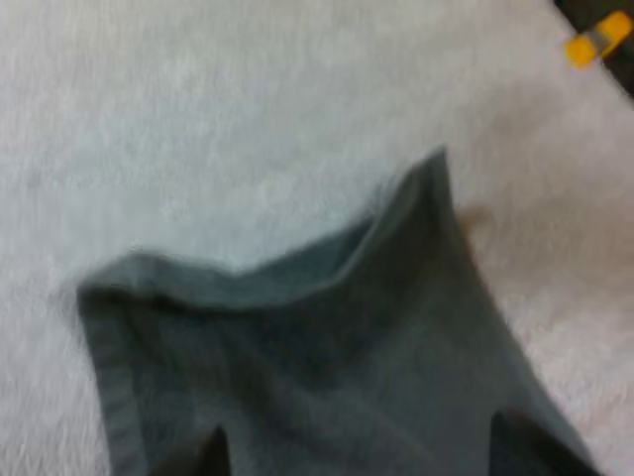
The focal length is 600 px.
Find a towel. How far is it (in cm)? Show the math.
Position in the image: (328, 338)
Edges: (109, 448), (502, 319)
Size in the image = sqrt((502 - 109)**2 + (448 - 319)**2) = 414 px
Physical size ~ 24.5 cm
Depth = focal length * physical size / size in the image = 600 * 24.5 / 414 = 35.5 cm
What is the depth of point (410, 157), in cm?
41.1
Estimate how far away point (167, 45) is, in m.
0.365
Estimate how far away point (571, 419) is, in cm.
39.0
